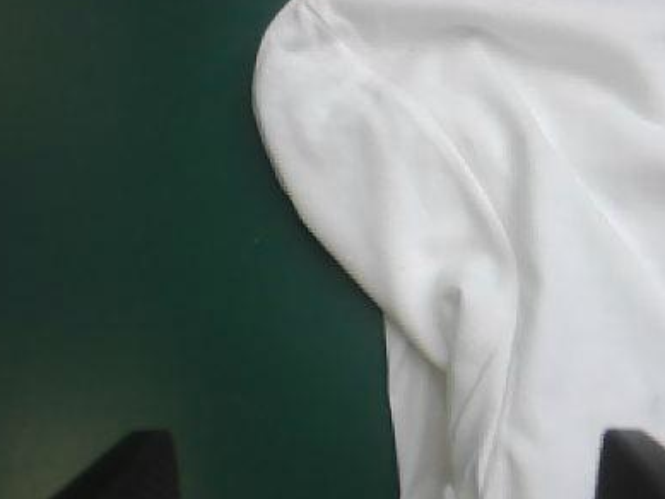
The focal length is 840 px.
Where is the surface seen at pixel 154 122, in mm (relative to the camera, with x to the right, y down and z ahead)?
(-66, -48, 323)

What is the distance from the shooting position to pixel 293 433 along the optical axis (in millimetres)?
301

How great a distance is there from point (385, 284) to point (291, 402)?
54 millimetres

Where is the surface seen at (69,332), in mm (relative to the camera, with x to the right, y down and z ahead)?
(-95, 30, 313)

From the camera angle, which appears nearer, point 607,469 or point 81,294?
point 607,469

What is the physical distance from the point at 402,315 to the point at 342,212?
4.4cm

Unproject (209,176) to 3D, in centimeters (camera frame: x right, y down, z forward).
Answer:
(-4.5, -2.7, 31.8)

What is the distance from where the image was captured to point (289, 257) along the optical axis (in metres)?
0.311

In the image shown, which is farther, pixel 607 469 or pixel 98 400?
pixel 98 400

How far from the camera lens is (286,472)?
0.981 feet

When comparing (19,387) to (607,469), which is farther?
(19,387)

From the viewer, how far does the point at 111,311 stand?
1.028 feet

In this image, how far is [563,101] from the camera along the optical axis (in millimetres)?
312

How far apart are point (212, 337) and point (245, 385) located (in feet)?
0.069

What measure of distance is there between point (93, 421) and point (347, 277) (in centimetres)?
10.4

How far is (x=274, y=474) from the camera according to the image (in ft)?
0.982

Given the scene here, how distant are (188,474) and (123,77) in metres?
0.149

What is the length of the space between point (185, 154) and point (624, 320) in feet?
0.561

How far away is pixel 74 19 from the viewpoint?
1.089ft

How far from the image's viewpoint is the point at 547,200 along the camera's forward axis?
0.303 meters

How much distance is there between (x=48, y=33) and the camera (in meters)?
0.332
